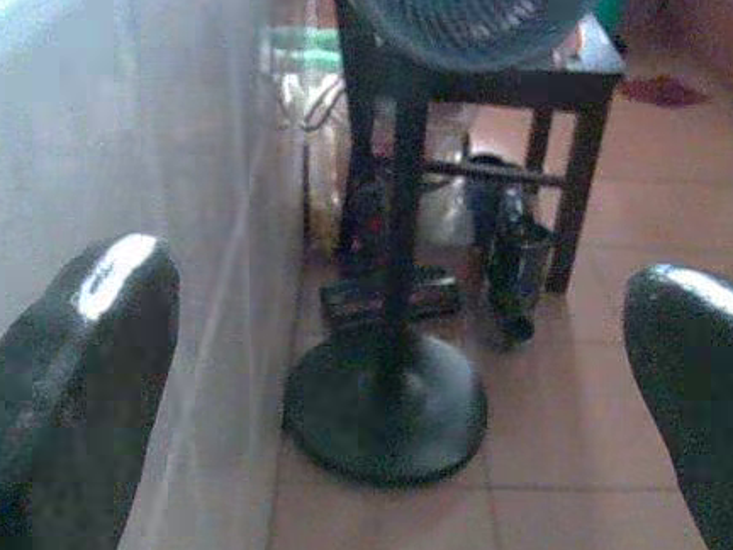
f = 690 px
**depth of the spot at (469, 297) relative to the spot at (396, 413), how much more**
0.219 metres.

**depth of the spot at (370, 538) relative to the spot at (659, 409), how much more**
0.734 metres.

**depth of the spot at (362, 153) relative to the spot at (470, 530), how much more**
0.164 metres.

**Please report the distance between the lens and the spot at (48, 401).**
0.063 metres.

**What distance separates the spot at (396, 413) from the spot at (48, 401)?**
0.878 metres.

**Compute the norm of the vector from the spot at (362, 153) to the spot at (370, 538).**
0.522 metres.

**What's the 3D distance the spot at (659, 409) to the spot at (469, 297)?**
1.053 metres.

